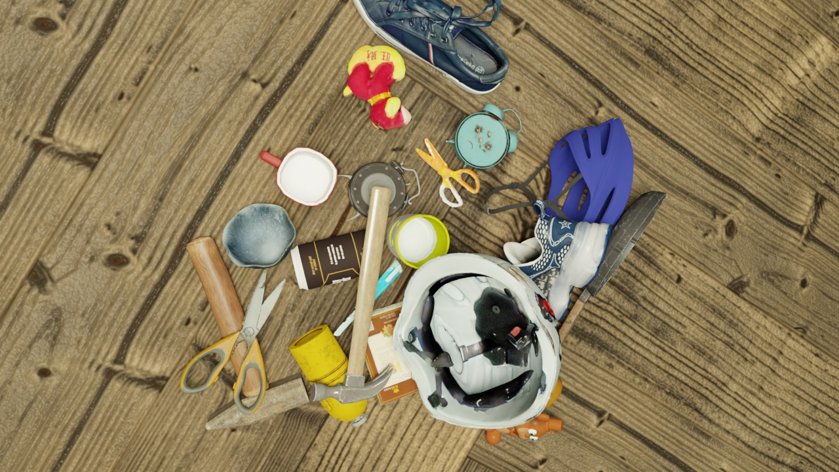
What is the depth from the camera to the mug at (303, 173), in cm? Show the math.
Edges: (261, 159), (329, 159)
True span parallel to the image plane ≈ 10.2 cm
Span in pixels = 329 - 261 = 68 px
Focal length ≈ 600 px
Depth = focal length × true span / span in pixels = 600 × 10.2 / 68 = 90.0 cm
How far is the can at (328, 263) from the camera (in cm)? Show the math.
Edges: (294, 268), (362, 251)
True span parallel to the image plane ≈ 11.0 cm
Span in pixels = √((362 - 294)² + (268 - 251)²) = 70 px
Depth = focal length × true span / span in pixels = 600 × 11.0 / 70 = 94.3 cm
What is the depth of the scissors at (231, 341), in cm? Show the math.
Edges: (283, 279), (237, 408)
True span parallel to the image plane ≈ 20.7 cm
Span in pixels = √((283 - 237)² + (408 - 279)²) = 137 px
Depth = focal length × true span / span in pixels = 600 × 20.7 / 137 = 90.7 cm
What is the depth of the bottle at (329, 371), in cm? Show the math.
Edges: (305, 332), (360, 425)
True span parallel to the image plane ≈ 17.0 cm
Span in pixels = √((360 - 305)² + (425 - 332)²) = 108 px
Depth = focal length × true span / span in pixels = 600 × 17.0 / 108 = 94.4 cm
